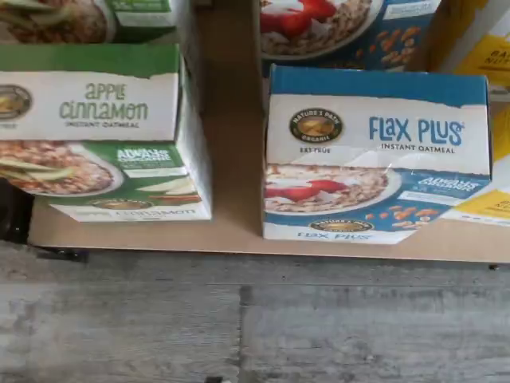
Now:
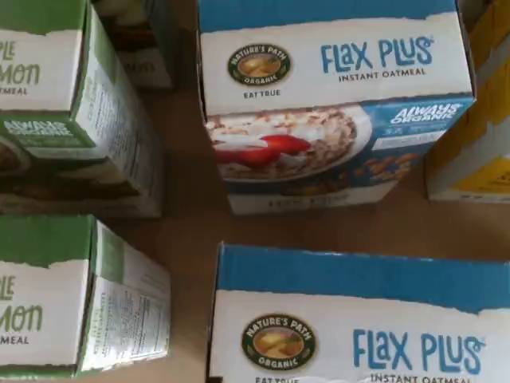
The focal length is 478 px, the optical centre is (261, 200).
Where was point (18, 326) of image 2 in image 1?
[130, 116]
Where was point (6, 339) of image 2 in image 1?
[122, 125]
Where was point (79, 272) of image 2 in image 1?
[171, 82]
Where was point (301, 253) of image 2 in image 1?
[331, 70]
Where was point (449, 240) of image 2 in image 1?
hidden
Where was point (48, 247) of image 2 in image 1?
[147, 65]
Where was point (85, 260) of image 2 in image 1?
[175, 74]
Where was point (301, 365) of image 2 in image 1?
[332, 141]
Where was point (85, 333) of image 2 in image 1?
[178, 122]
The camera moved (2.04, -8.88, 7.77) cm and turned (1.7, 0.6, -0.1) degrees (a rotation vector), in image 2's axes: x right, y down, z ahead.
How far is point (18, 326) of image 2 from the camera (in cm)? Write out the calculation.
In image 1: (130, 116)
Lens distortion: small
Corrected for the turn = (130, 116) rotated by (-1.7, -0.6, 0.1) degrees = (125, 130)
Shift in y = 130 - 326 = -196 px
Pixels from centre = 130 - 200 = -70 px
Depth = (focal length * move down - pixels from centre * move ahead) / shift = (478 * (-8.88) - (-70) * 7.77) / (-196) = (-4244.64 - (-543.9)) / (-196) = -3700.74 / (-196) = 18.9 cm
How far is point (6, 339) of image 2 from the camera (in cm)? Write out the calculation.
In image 1: (122, 125)
Lens distortion: small
Corrected for the turn = (122, 125) rotated by (-1.7, -0.6, 0.1) degrees = (117, 139)
Shift in y = 139 - 339 = -200 px
Pixels from centre = 139 - 200 = -61 px
Depth = (focal length * move down - pixels from centre * move ahead) / shift = (478 * (-8.88) - (-61) * 7.77) / (-200) = (-4244.64 - (-473.97)) / (-200) = -3770.67 / (-200) = 18.9 cm
